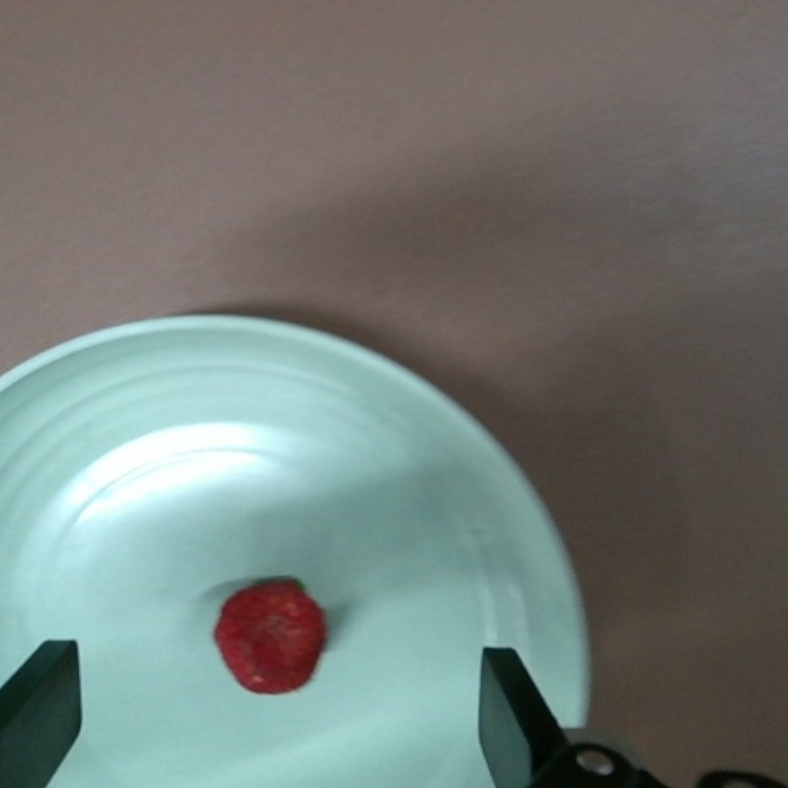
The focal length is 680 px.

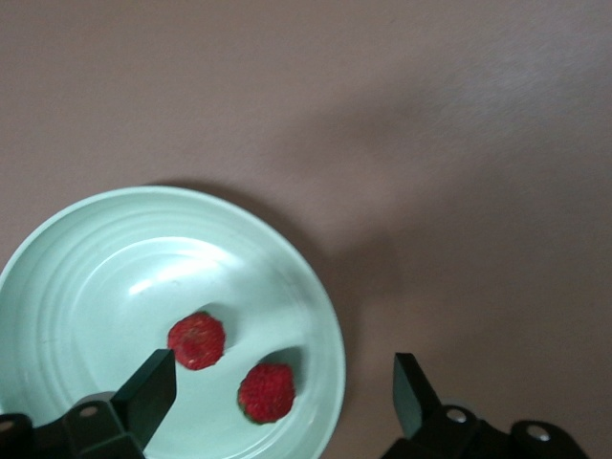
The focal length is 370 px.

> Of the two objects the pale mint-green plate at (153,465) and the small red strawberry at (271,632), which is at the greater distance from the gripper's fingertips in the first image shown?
The pale mint-green plate.
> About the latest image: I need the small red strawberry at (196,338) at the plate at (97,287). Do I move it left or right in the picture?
Left.
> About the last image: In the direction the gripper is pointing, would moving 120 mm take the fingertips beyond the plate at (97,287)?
Yes.
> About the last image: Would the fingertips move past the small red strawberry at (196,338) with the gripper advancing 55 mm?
Yes.
